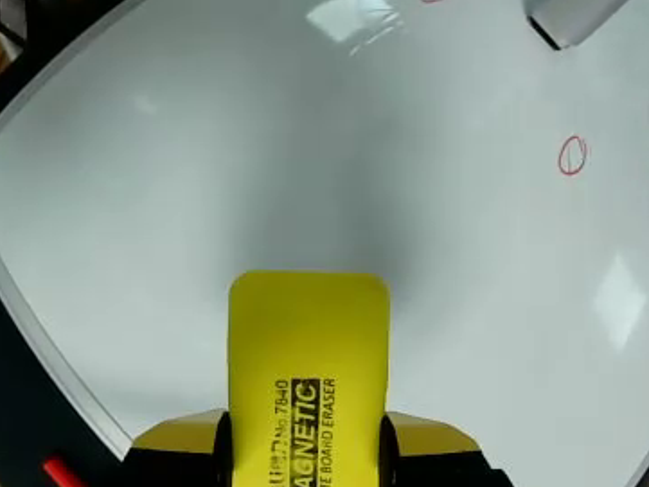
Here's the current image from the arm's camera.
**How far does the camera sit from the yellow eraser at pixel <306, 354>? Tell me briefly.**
96 millimeters.

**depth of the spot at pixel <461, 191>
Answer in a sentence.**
The camera is 216 millimeters from the spot at pixel <461, 191>.

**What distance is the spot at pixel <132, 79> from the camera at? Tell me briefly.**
About 208 millimeters.

